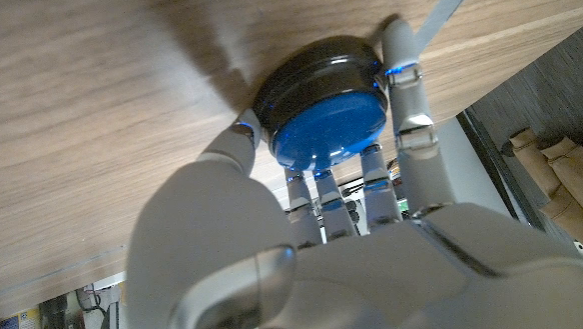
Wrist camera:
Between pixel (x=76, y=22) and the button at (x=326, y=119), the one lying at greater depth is the button at (x=326, y=119).
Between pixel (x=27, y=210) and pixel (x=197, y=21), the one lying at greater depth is pixel (x=27, y=210).
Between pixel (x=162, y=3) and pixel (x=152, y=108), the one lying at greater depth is pixel (x=152, y=108).
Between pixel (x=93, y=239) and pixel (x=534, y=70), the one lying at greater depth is pixel (x=534, y=70).
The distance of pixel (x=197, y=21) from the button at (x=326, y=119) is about 0.067 m.
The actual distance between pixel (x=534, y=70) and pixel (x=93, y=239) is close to 1.861 m.
